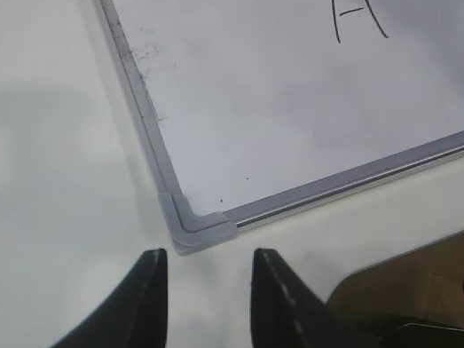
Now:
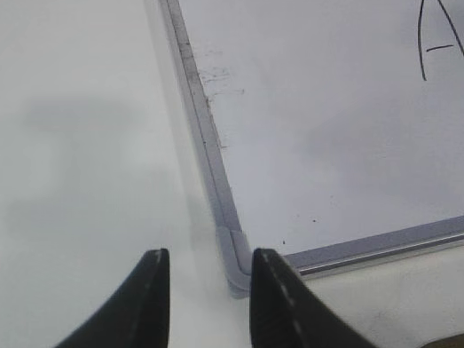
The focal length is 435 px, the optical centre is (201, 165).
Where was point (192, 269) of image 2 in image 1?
[140, 234]
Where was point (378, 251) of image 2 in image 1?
[305, 199]
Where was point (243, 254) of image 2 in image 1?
[185, 214]
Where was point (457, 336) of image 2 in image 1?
[377, 265]
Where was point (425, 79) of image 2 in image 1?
[339, 41]
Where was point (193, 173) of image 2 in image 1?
[134, 146]
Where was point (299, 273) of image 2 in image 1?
[236, 226]
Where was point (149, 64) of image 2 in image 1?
[82, 46]
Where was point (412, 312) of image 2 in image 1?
[337, 248]
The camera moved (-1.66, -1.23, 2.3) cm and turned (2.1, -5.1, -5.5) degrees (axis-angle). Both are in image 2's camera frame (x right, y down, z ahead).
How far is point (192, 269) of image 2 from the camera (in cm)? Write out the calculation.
Same point in image 1: (140, 234)
Lens distortion: small
With the camera's turn undone = (140, 234) rotated by (-2.1, 5.1, 5.5) degrees = (172, 245)
Shift in y = 245 - 269 = -24 px
Pixels from centre = 245 - 165 = 80 px
Depth = (focal length * move down - pixels from centre * move ahead) / shift = (435 * (-1.23) - 80 * 2.3) / (-24) = (-535.05 - 184) / (-24) = -719.05 / (-24) = 30.0 cm
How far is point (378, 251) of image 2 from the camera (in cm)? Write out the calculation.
Same point in image 1: (305, 199)
Lens distortion: small
With the camera's turn undone = (305, 199) rotated by (-2.1, 5.1, 5.5) degrees = (343, 228)
Shift in x = 343 - 378 = -35 px
Pixels from centre = 343 - 201 = 142 px
Depth = (focal length * move right - pixels from centre * move ahead) / shift = (435 * (-1.66) - 142 * 2.3) / (-35) = (-722.1 - 326.6) / (-35) = -1048.7 / (-35) = 30.0 cm
